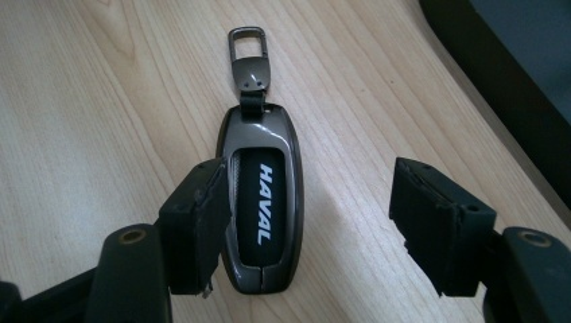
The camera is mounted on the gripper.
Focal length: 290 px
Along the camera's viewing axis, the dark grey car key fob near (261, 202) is 0.137 m out.
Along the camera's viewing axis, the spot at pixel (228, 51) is 0.168 m out.
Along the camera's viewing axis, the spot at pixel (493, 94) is 0.162 m out.
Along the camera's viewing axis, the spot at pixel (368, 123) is 0.162 m out.
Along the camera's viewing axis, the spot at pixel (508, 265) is 0.061 m out.
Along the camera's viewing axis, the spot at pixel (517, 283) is 0.056 m out.
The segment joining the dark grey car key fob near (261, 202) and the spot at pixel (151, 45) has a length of 0.112 m.
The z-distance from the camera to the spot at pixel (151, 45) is 0.166 m.
